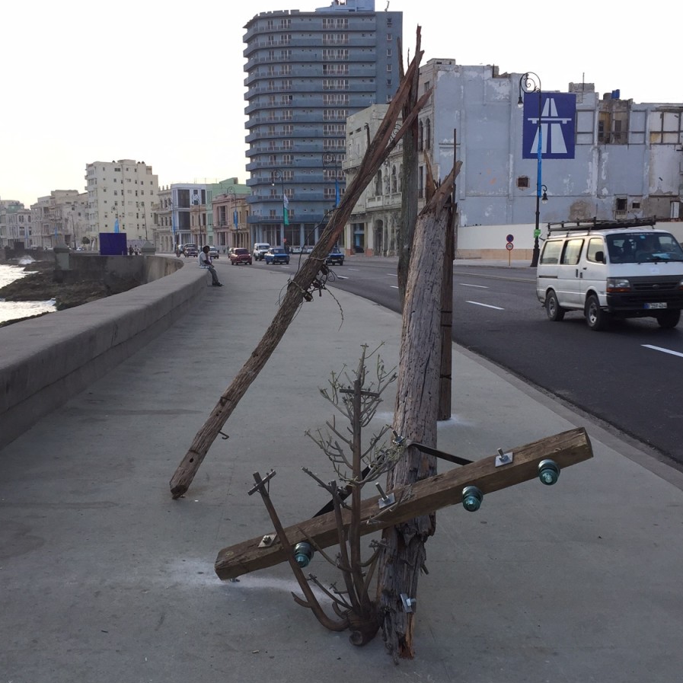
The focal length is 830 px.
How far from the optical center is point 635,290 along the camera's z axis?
1554 cm

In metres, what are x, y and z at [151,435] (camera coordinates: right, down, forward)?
(-1.57, 0.78, 6.84)

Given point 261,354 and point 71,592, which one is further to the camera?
point 261,354

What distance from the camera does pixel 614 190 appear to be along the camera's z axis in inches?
2778

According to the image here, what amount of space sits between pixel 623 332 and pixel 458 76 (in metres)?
58.6

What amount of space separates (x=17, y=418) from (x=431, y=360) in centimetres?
390

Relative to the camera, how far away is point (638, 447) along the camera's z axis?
280 inches

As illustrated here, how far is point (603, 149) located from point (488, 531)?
2780 inches

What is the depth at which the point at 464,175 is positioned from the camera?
69982 mm

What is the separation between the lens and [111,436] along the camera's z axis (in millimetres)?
6765

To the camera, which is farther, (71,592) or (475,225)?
(475,225)

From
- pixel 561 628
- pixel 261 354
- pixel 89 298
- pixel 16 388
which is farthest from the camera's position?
pixel 89 298

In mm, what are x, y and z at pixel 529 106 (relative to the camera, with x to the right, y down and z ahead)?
(11349, -14194, 50554)

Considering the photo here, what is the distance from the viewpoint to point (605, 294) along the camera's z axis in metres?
15.6

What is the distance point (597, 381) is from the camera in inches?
405

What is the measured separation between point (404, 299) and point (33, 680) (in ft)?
10.3

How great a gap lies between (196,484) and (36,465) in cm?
121

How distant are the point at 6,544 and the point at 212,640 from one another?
160 centimetres

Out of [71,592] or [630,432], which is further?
[630,432]

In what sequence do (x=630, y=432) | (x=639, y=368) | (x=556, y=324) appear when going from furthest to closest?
(x=556, y=324), (x=639, y=368), (x=630, y=432)

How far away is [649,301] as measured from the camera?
15.6m

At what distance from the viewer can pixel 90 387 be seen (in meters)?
8.78

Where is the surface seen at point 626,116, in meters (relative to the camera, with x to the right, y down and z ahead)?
(23.91, -18.85, 70.37)
